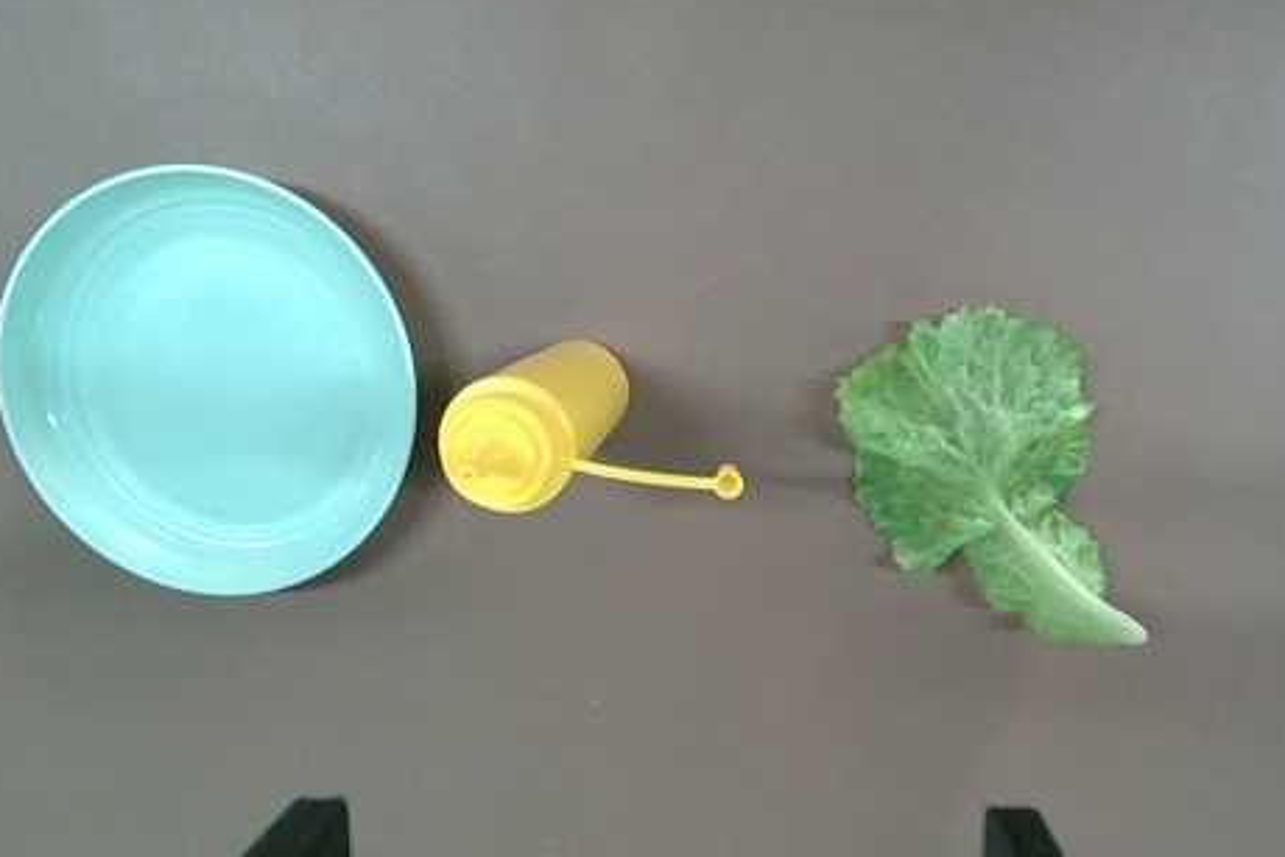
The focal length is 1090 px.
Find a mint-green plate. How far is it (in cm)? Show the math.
Position in the image: (205, 381)
Edge pixels: (46, 221), (364, 539)
Size in the image = sqrt((364 - 46)^2 + (539 - 221)^2) = 450 px
Actual size ≈ 20.0 cm
Distance = focal length * actual size / size in the image = 1090 * 20.0 / 450 = 48.4 cm
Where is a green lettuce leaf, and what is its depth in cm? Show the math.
Position in the image: (979, 464)
Edge pixels: (943, 316), (1013, 615)
Size in the image = sqrt((1013 - 943)^2 + (615 - 316)^2) = 307 px
Actual size ≈ 14.1 cm
Distance = focal length * actual size / size in the image = 1090 * 14.1 / 307 = 50.1 cm
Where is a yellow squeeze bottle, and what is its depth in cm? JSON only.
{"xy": [537, 431], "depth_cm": 36.2}
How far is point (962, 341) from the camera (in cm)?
48.6
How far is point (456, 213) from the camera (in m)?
0.496
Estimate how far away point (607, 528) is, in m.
0.522
